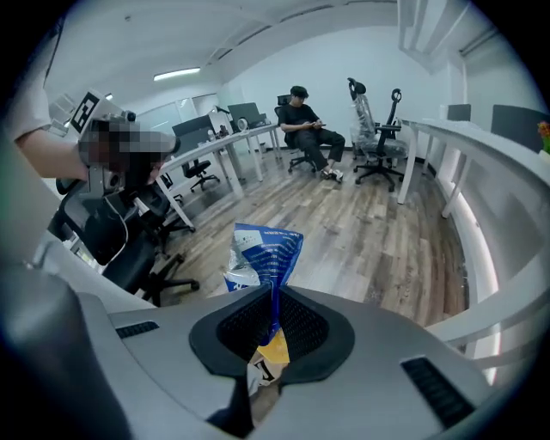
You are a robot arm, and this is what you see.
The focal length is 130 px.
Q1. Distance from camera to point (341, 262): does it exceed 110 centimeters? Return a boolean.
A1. false

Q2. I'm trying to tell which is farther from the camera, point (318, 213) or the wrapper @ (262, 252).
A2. The more distant is point (318, 213).

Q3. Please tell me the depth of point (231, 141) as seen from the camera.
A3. 138.1 centimeters.

